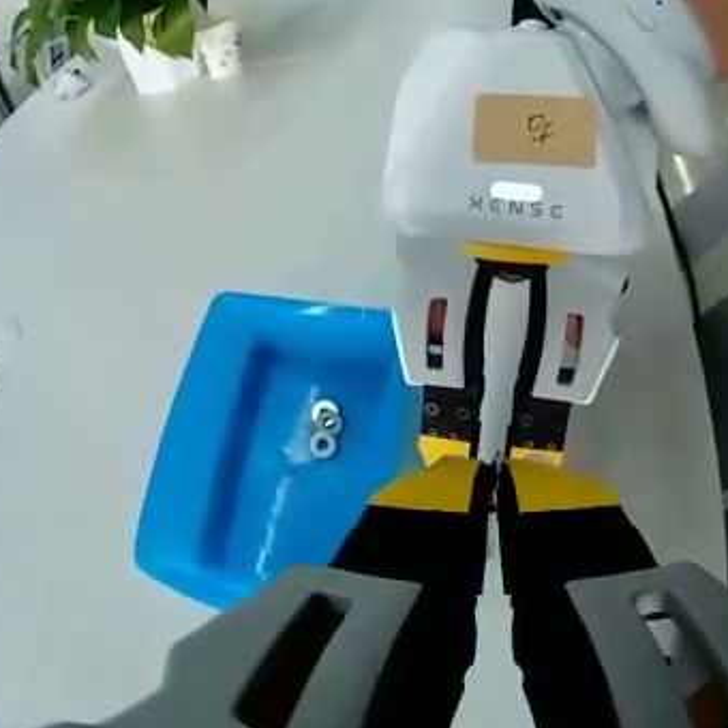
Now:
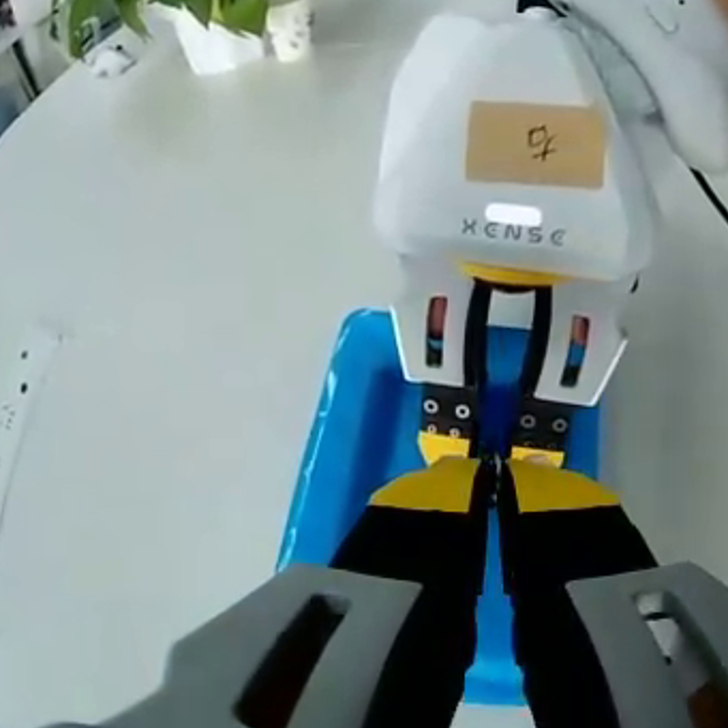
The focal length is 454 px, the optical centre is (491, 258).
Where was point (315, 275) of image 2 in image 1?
[215, 270]
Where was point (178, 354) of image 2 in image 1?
[108, 341]
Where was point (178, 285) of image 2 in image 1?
[112, 284]
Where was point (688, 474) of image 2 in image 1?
hidden
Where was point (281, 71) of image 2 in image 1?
[215, 89]
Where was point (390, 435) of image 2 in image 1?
[257, 404]
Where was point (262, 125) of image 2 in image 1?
[190, 140]
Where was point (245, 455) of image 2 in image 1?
[150, 421]
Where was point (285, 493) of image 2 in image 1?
hidden
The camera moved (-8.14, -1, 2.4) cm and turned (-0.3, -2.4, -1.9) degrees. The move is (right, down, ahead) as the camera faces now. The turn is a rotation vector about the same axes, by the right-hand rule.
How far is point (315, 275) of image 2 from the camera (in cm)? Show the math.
Same point in image 1: (215, 270)
Lens distortion: too large to triangulate
Depth by eye ~ 28.6 cm
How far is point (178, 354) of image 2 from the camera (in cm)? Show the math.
Same point in image 1: (108, 341)
Lens distortion: too large to triangulate
Depth by eye ~ 23.9 cm
